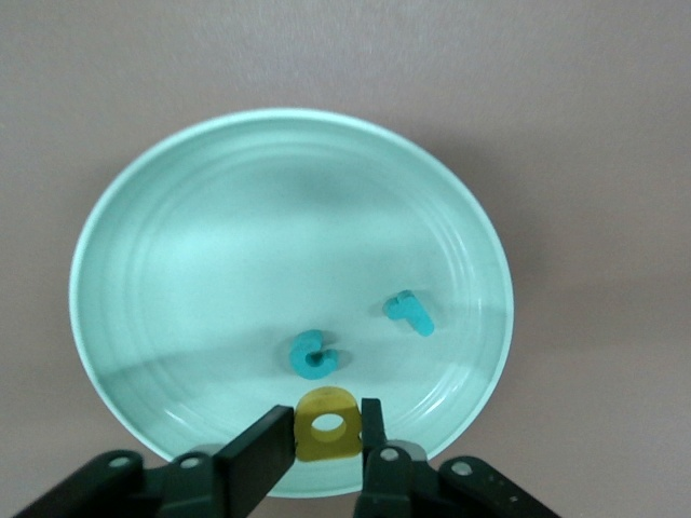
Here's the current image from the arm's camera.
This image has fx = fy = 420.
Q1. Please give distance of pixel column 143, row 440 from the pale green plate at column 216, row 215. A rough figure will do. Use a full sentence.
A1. A string stretched from pixel column 143, row 440 to the pale green plate at column 216, row 215 would measure 12cm.

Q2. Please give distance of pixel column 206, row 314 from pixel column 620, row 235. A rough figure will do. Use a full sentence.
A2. A string stretched from pixel column 206, row 314 to pixel column 620, row 235 would measure 21cm.

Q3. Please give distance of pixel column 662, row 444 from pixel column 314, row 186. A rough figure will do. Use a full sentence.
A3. A string stretched from pixel column 662, row 444 to pixel column 314, row 186 would measure 26cm.

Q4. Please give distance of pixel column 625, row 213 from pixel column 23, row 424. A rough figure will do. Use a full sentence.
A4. A string stretched from pixel column 625, row 213 to pixel column 23, row 424 would measure 34cm.

